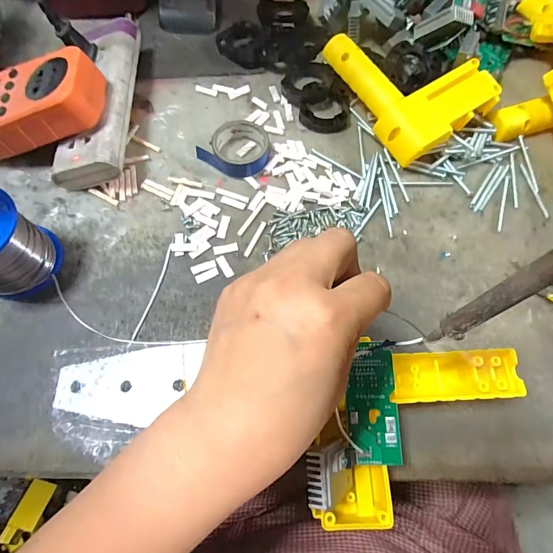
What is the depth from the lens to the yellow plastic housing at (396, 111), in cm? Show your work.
Opposite edges: (338, 34), (420, 157)
True size across the view: about 14.7 cm
Size in pixels = sqrt((420 - 338)^2 + (157 - 34)^2) = 148 px
Focal length: about 350 px
Depth = focal length * true size / size in pixels = 350 * 14.7 / 148 = 34.8 cm
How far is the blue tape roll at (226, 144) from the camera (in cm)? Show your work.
Opposite edges: (195, 150), (272, 150)
True size across the view: about 7.2 cm
Size in pixels = 272 - 195 = 77 px
Depth = focal length * true size / size in pixels = 350 * 7.2 / 77 = 32.7 cm
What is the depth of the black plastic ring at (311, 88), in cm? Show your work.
Opposite edges: (280, 84), (333, 84)
True size across the view: about 5.3 cm
Size in pixels = 333 - 280 = 53 px
Depth = focal length * true size / size in pixels = 350 * 5.3 / 53 = 35.0 cm
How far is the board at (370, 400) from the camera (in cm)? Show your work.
Opposite edges: (377, 348), (388, 466)
True size across the view: about 7.9 cm
Size in pixels = sqrt((388 - 377)^2 + (466 - 348)^2) = 119 px
Depth = focal length * true size / size in pixels = 350 * 7.9 / 119 = 23.2 cm
